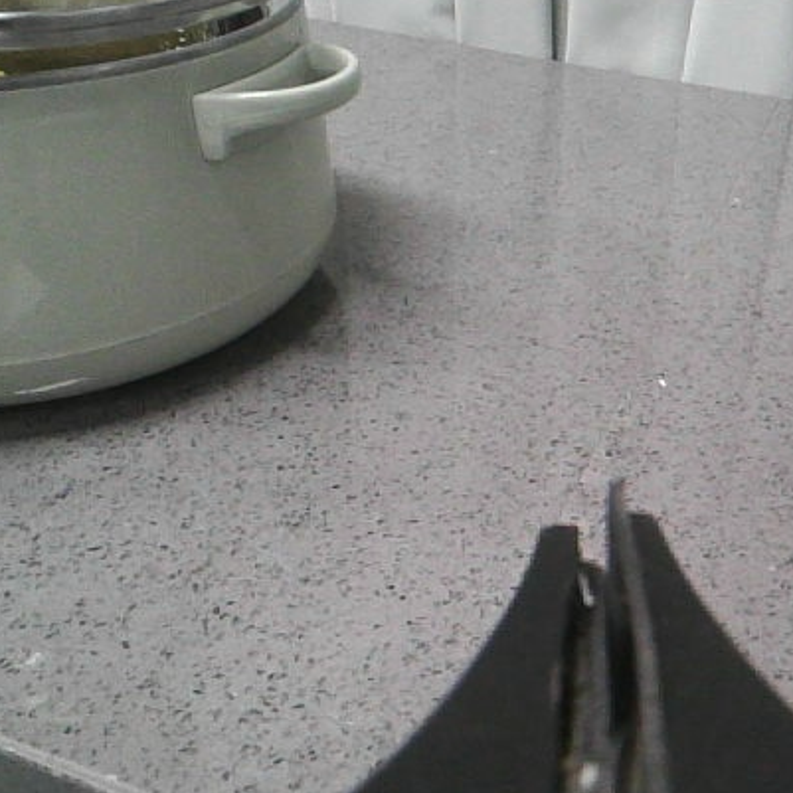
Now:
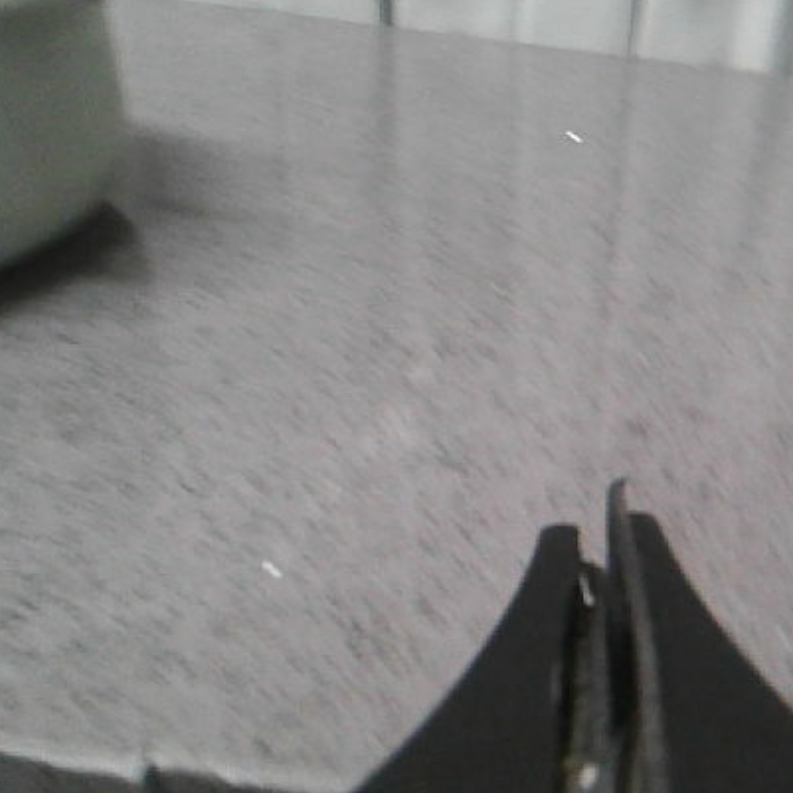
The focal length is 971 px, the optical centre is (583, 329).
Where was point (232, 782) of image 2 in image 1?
out of view
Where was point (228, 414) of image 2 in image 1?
[422, 507]
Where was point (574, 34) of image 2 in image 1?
[737, 76]
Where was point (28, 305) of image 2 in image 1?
[249, 377]
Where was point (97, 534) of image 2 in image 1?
[318, 627]
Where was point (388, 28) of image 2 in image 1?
[557, 65]
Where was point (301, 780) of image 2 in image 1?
out of view
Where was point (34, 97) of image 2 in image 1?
[265, 199]
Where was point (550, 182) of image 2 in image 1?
[711, 256]
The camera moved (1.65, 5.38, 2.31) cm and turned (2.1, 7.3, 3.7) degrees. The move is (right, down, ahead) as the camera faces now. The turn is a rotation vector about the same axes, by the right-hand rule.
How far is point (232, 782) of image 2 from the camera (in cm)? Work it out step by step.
In image 1: out of view, so can't triangulate
Depth ≈ 20.2 cm
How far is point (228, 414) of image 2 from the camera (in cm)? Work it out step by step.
In image 1: (422, 507)
Lens distortion: small
With the camera's turn undone = (422, 507) rotated by (-2.1, -7.3, -3.7) degrees = (303, 564)
Disparity in y = 564 - 414 = 150 px
Pixels from centre = 564 - 329 = 235 px
Depth = (focal length · move down - pixels from centre · move ahead) / disparity = (971 · 5.38 - 235 · 2.31) / 150 = (5223.98 - 542.85) / 150 = 4681.13 / 150 = 31.2 cm
